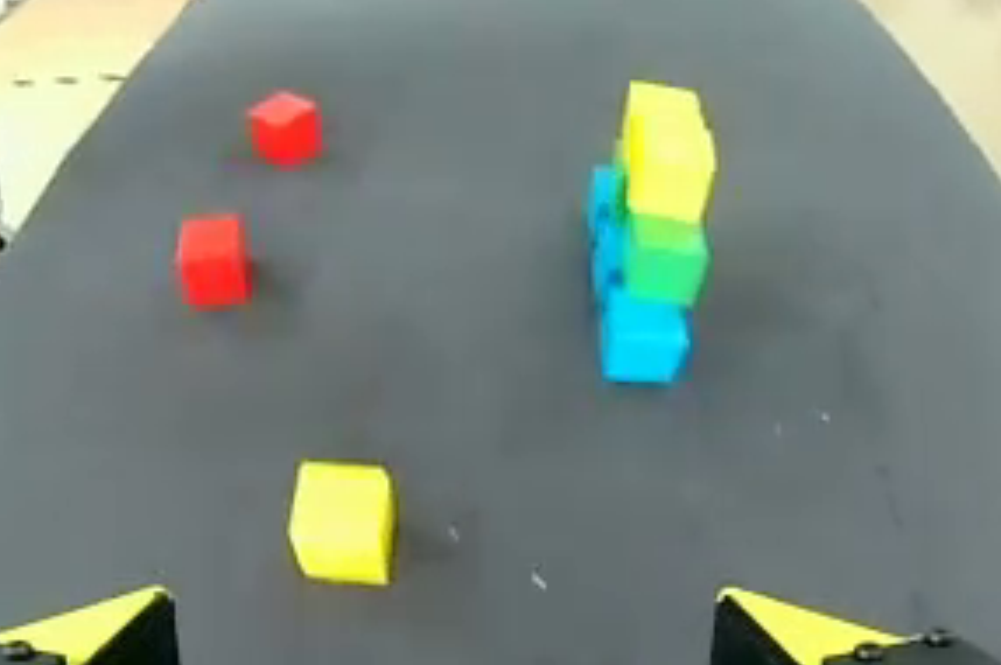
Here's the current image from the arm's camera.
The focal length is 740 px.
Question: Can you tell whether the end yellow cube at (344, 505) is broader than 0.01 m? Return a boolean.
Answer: true

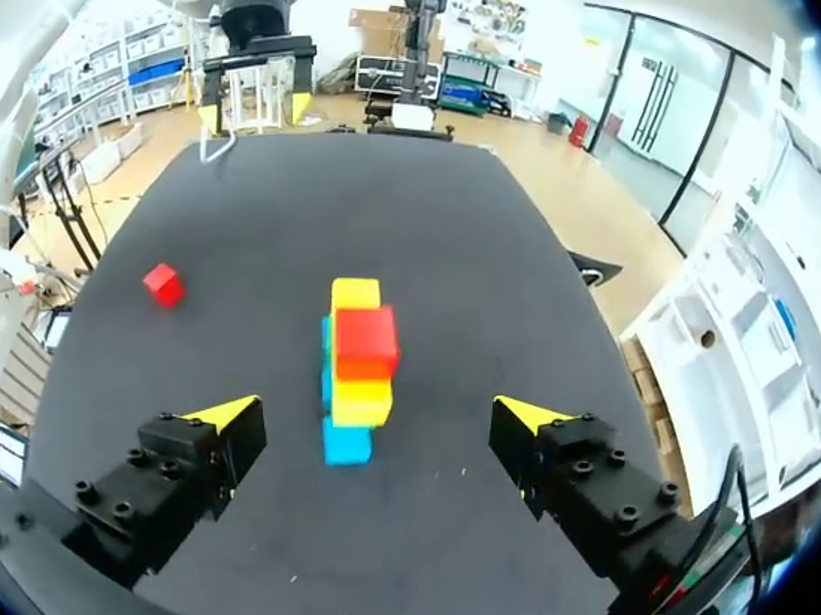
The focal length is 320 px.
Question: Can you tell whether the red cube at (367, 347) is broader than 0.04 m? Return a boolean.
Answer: false

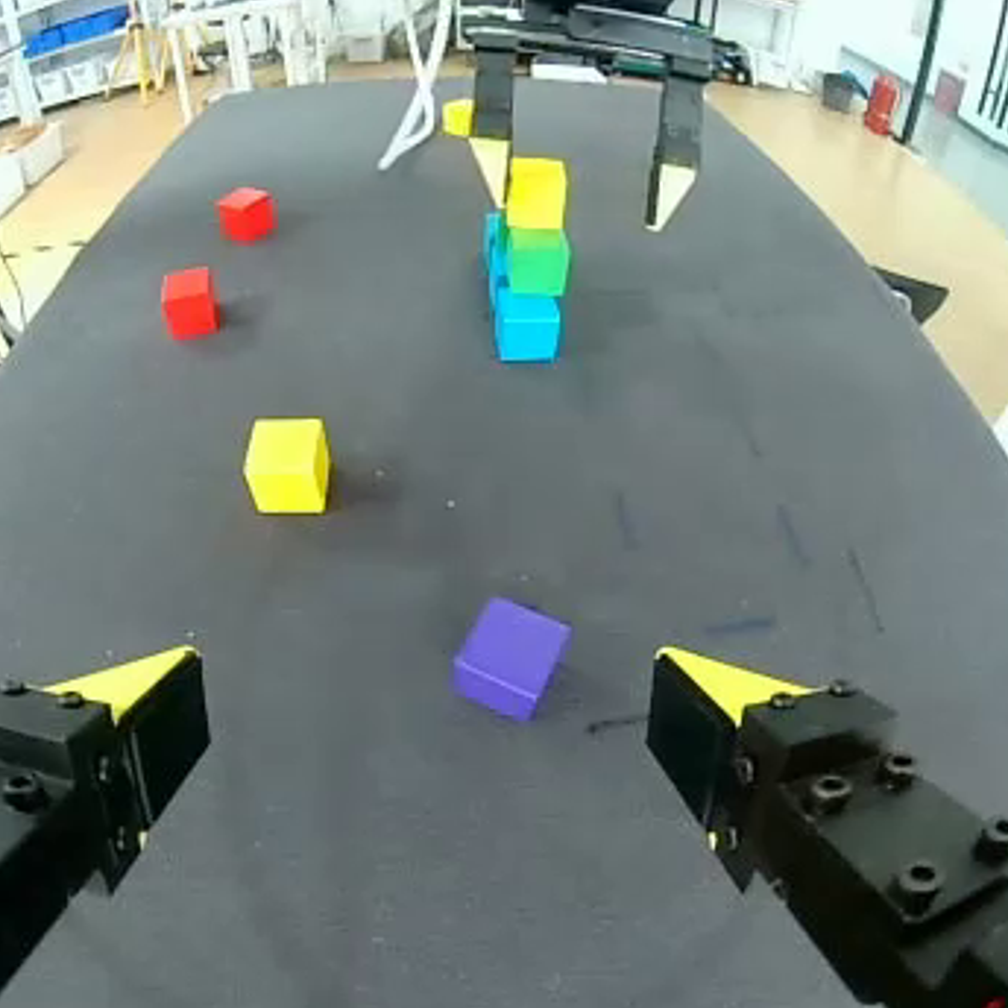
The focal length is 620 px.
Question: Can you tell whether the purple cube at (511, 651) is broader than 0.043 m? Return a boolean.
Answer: false

